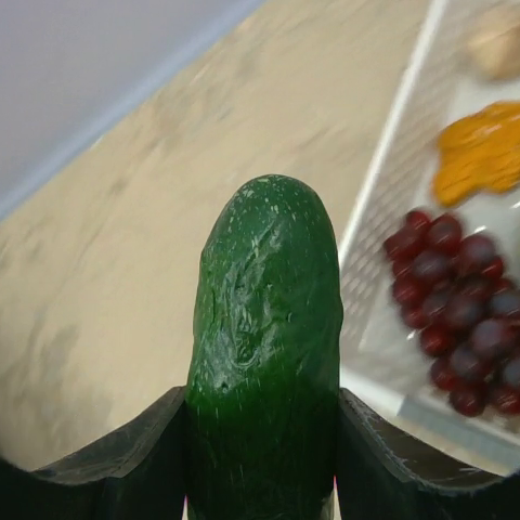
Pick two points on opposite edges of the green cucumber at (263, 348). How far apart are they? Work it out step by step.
Physical size ~ 3.7 cm
Edge pixels: (194, 345), (338, 353)
Apparent size = sqrt((338 - 194)**2 + (353 - 345)**2) = 144 px
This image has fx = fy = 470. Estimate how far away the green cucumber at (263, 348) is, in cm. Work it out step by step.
Distance from the camera = focal length * physical size / apparent size = 470 * 3.7 / 144 = 12.1 cm
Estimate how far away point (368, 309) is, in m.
0.335
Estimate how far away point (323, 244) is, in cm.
12.1
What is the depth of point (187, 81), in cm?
47.3
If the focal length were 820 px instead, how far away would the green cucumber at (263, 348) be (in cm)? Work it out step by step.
Distance from the camera = focal length * physical size / apparent size = 820 * 3.7 / 144 = 21.1 cm
